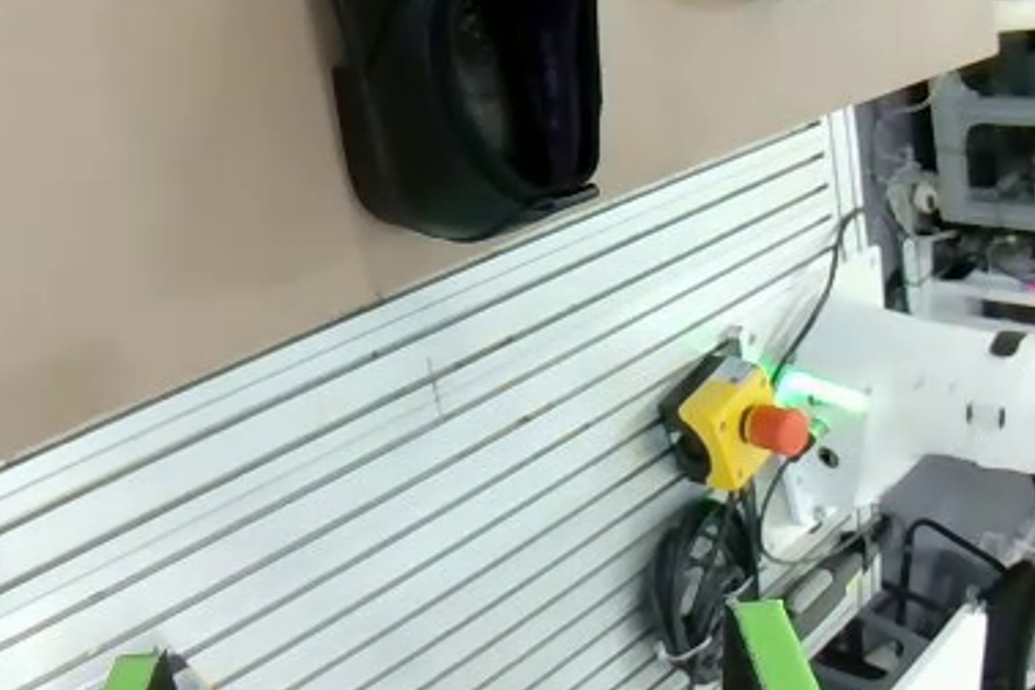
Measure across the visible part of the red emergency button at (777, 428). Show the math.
Physical size ≈ 5.1 cm
Endpoints: (746, 418), (809, 439)
Apparent size = √((809 − 746)² + (439 − 418)²) = 66 px
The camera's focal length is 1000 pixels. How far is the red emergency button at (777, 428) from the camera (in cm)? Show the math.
Distance from the camera = focal length × physical size ÷ apparent size = 1000 × 5.1 ÷ 66 = 77.3 cm
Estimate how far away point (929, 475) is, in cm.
290.6
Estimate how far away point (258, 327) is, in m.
0.40
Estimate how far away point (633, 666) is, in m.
0.82
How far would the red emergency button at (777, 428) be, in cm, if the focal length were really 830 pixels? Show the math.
Distance from the camera = focal length × physical size ÷ apparent size = 830 × 5.1 ÷ 66 = 64.1 cm
